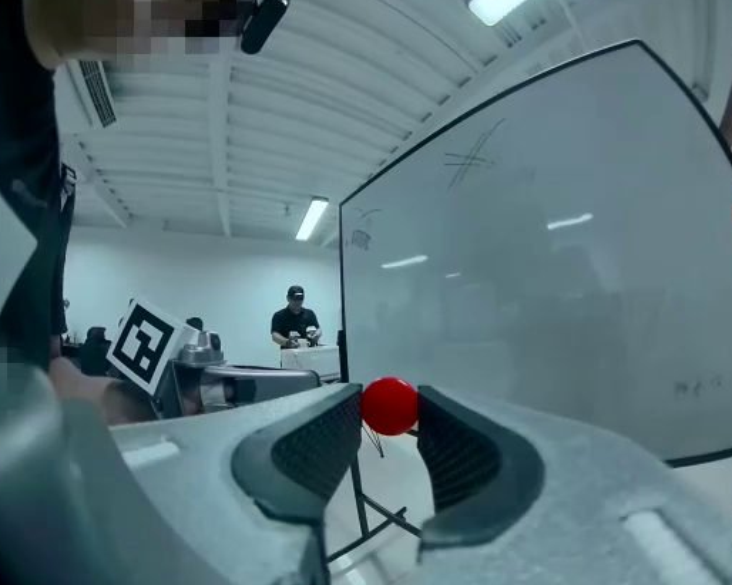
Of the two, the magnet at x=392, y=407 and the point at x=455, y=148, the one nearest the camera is the magnet at x=392, y=407.
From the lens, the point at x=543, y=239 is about 34 cm away.
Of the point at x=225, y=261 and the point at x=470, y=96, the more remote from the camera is the point at x=225, y=261.
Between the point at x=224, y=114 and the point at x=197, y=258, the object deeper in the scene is the point at x=197, y=258.
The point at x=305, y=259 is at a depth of 389 cm.
